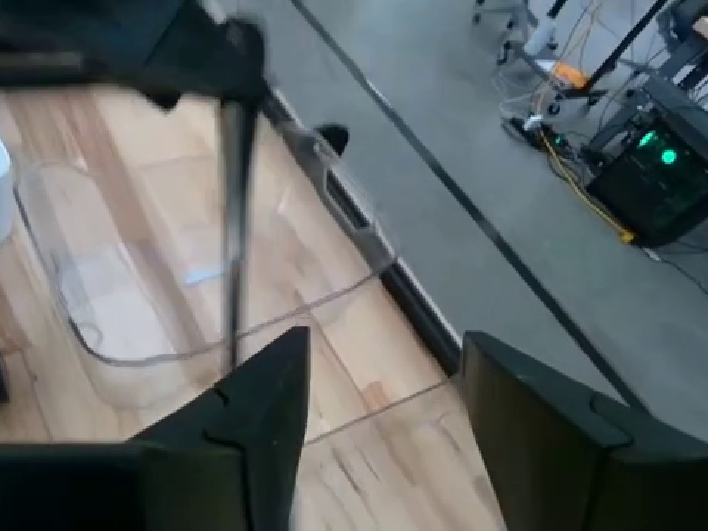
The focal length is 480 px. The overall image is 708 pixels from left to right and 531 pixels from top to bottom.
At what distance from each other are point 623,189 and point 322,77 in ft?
5.863

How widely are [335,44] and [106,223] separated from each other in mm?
2661

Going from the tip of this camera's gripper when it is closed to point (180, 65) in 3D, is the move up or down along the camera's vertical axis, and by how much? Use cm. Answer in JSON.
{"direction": "up", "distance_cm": 8.3}

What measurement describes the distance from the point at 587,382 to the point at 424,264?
0.782 m

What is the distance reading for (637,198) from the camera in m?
2.667

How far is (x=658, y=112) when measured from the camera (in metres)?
2.625

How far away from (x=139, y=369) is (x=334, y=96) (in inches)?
90.51

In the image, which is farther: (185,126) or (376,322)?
(185,126)

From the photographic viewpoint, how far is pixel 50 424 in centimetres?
32.7

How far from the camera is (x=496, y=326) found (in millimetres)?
1877

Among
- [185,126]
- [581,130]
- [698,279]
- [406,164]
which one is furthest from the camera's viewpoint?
[581,130]

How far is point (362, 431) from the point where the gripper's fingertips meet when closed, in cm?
33.1

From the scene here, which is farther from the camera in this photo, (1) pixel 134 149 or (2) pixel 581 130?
(2) pixel 581 130

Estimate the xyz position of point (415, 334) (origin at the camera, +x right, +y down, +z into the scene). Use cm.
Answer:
(6.3, 7.1, 50.0)

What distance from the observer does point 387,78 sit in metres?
2.774

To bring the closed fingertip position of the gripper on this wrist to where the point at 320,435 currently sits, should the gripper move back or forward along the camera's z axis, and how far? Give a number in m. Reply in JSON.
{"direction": "forward", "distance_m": 0.290}

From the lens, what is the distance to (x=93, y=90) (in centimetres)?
53.7

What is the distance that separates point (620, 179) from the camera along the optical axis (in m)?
2.730

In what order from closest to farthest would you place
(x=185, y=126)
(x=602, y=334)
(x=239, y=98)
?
(x=239, y=98) < (x=185, y=126) < (x=602, y=334)

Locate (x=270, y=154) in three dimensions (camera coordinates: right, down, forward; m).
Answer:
(-0.101, -0.134, 0.576)

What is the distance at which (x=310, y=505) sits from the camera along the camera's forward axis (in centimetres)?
36.4

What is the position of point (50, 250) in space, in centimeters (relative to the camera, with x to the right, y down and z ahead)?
(-25.9, -1.3, 40.1)

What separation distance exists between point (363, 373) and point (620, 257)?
2502mm

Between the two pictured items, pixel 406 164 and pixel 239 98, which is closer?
pixel 239 98

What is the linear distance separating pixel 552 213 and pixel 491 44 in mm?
1771

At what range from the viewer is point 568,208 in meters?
2.641

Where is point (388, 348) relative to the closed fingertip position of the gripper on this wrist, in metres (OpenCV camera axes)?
(0.026, 0.064, 0.367)
